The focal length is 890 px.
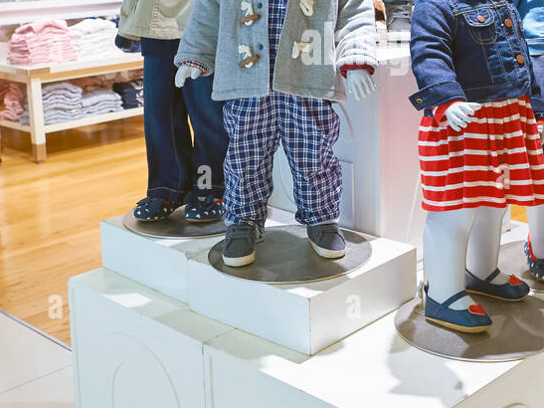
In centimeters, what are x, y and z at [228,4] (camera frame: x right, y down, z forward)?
(-11, -50, 220)

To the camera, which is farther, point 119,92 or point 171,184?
point 119,92

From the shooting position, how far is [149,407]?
2.29m

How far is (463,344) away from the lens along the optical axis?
1.97 meters

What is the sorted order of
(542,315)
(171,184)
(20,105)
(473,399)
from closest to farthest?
1. (473,399)
2. (542,315)
3. (171,184)
4. (20,105)

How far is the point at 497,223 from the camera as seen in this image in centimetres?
215

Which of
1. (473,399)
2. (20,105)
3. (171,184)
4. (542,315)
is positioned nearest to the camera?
(473,399)

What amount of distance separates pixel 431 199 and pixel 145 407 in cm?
88

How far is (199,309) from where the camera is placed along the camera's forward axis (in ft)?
7.54

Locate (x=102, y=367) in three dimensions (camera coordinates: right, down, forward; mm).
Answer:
(-433, 418, 2434)

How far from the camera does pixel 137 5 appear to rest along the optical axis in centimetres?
262

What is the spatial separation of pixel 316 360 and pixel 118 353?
2.04ft

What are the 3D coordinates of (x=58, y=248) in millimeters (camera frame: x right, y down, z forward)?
(-985, 194, 4303)

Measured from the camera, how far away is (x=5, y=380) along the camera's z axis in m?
3.07

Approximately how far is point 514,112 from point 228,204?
2.56 feet

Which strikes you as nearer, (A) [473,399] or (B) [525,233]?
(A) [473,399]

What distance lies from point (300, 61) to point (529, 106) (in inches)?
22.6

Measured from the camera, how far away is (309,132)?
2283mm

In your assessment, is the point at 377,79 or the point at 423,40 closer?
the point at 423,40

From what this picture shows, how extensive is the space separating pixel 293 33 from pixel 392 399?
3.00 feet

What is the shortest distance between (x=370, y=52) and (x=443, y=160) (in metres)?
0.31

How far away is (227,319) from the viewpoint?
7.26ft

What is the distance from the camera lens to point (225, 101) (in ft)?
7.79
